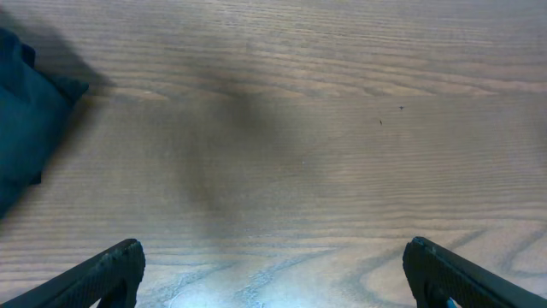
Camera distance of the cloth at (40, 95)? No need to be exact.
roughly 21 centimeters
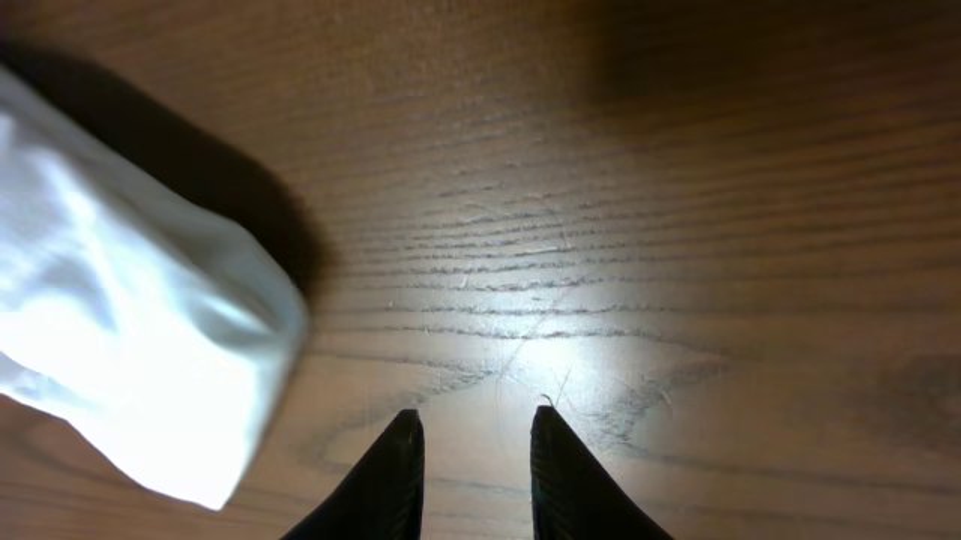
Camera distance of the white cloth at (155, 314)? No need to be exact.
roughly 16 centimeters
